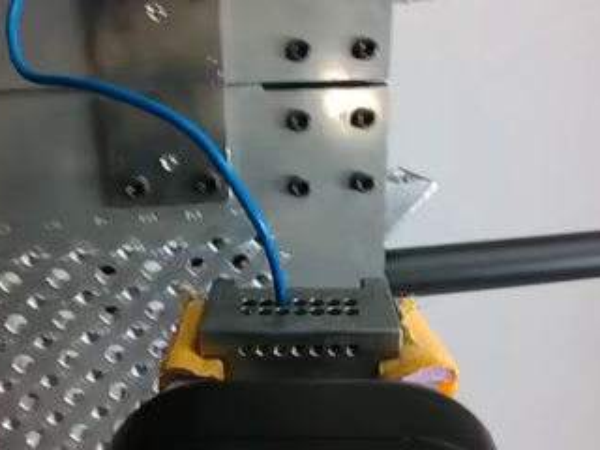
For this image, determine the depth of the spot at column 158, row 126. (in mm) 236 millimetres
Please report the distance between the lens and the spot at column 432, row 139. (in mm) 311 millimetres
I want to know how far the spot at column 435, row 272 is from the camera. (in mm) 318 millimetres
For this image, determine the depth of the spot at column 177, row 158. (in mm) 241 millimetres
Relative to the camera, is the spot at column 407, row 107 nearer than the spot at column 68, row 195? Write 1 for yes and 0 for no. 0
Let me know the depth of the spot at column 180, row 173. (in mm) 242 millimetres
